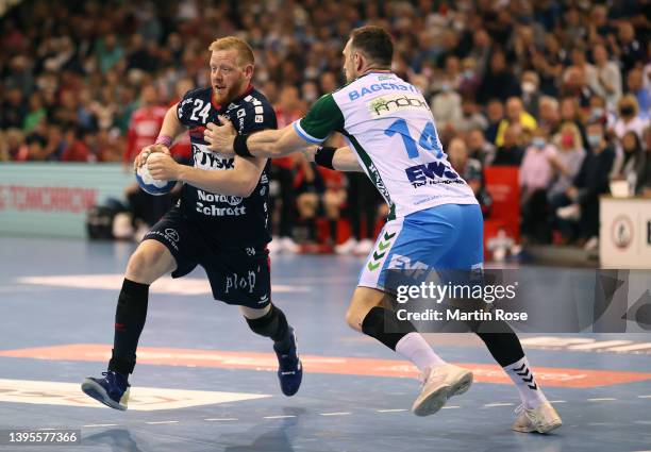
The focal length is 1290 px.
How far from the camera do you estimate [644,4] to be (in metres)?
20.9

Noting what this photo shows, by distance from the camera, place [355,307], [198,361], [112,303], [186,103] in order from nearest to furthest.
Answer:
[355,307], [186,103], [198,361], [112,303]

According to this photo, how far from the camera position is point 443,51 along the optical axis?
23328 millimetres

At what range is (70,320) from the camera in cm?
1240

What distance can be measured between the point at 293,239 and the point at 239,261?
1298cm

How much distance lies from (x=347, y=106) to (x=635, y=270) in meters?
9.60

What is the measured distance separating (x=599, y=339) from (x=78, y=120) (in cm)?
1770

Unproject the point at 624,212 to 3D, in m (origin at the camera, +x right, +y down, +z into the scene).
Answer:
(4.08, -0.19, 17.53)

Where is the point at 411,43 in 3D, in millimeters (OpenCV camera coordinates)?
(1591, -3400, 23906)

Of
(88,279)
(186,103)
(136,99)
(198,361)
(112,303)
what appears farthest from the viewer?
(136,99)

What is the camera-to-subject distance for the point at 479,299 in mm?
7078

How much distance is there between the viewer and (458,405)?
7934 mm

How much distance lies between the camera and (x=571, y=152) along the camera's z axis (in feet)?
62.2

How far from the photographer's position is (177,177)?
748 centimetres

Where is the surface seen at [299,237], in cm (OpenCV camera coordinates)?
(-44, 20, 2158)

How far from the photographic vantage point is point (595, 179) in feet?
60.2

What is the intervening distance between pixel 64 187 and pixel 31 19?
9035mm

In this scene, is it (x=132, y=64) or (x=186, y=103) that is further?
(x=132, y=64)

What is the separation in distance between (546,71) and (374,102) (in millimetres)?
14925

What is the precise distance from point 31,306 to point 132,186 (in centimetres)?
981

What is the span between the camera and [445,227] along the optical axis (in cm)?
686

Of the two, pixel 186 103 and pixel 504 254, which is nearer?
pixel 186 103
